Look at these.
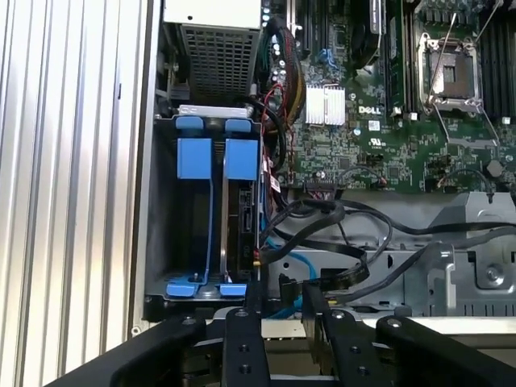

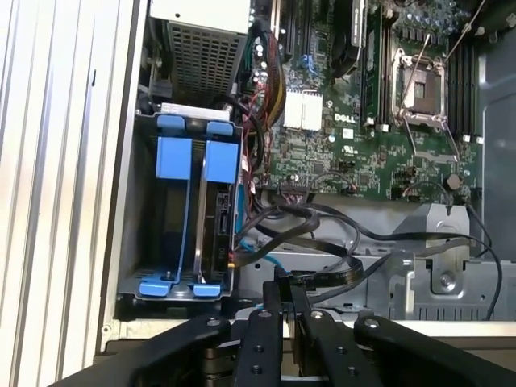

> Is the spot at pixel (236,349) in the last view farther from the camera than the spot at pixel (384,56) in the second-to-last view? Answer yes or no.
No
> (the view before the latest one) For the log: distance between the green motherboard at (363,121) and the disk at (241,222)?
Approximately 228 mm
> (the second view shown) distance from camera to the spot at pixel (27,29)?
Approximately 330 mm
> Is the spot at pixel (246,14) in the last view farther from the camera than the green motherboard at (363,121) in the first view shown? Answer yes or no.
No
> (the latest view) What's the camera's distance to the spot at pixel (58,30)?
Approximately 337 mm
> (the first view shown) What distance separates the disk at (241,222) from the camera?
Approximately 206 mm
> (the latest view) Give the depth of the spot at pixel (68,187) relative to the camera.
Approximately 326 mm
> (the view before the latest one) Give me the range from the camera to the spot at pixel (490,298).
Approximately 272 mm
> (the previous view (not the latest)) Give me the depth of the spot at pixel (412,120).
Approximately 362 mm
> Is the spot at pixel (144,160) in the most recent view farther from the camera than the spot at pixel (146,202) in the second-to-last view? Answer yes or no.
Yes
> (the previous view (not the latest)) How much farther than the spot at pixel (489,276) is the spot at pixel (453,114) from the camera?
Approximately 101 mm
